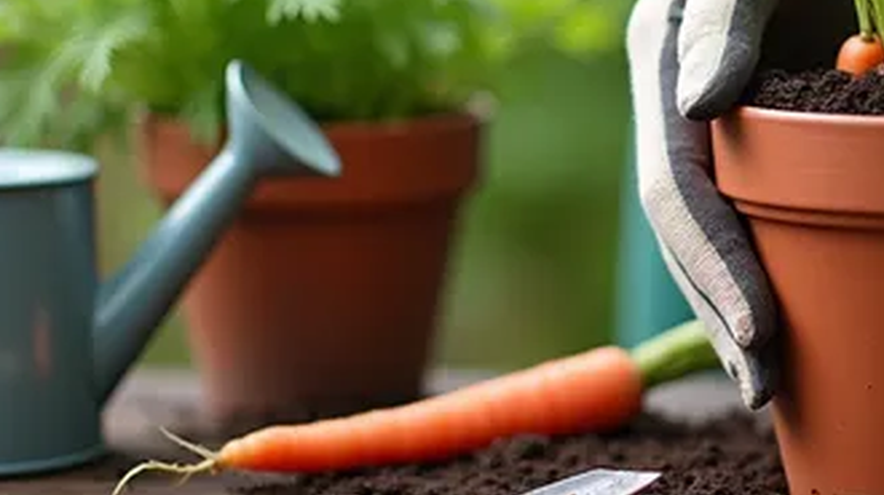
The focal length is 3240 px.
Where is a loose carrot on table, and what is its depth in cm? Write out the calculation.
Position in the image: (470, 413)
Edge pixels: (111, 493), (716, 359)
Apparent size = √((716 − 111)² + (493 − 359)²) = 620 px
Real size ≈ 21.5 cm
Depth = focal length × real size ÷ apparent size = 3240 × 21.5 ÷ 620 = 112.4 cm
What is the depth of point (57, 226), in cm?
110.2
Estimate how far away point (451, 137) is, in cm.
123.0
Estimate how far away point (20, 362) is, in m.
1.095
